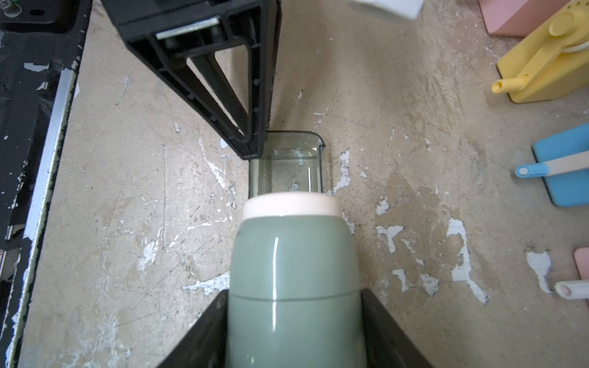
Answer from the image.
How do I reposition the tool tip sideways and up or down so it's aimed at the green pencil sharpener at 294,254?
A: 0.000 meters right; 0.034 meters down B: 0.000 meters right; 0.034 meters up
B

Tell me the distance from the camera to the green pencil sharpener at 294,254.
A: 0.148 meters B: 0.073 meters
B

